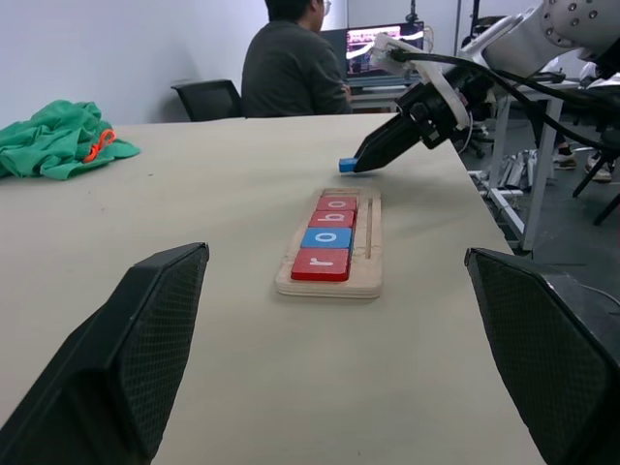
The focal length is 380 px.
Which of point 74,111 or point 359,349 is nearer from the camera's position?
point 359,349

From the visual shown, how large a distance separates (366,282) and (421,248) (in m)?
0.069

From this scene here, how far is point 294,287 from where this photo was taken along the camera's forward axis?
213 mm

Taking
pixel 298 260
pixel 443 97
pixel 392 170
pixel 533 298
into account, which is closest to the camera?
pixel 533 298

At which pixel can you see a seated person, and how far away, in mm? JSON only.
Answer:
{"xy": [292, 68], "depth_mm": 1026}

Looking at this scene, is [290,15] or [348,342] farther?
[290,15]

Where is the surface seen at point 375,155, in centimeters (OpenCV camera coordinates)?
(6.1, -7.7, 36.6)

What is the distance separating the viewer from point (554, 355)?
66 mm

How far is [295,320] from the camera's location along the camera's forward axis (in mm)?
198

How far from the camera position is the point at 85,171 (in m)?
0.495

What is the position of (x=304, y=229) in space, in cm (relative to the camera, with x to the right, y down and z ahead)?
(-0.5, -0.4, 28.0)

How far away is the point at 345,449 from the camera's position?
0.411 ft

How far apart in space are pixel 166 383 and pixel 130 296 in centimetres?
1.9

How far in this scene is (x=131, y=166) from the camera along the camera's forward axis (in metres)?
0.509

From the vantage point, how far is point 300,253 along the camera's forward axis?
0.233 metres

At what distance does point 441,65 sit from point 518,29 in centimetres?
6.3

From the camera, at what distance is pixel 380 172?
400 mm

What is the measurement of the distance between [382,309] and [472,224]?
0.418 ft
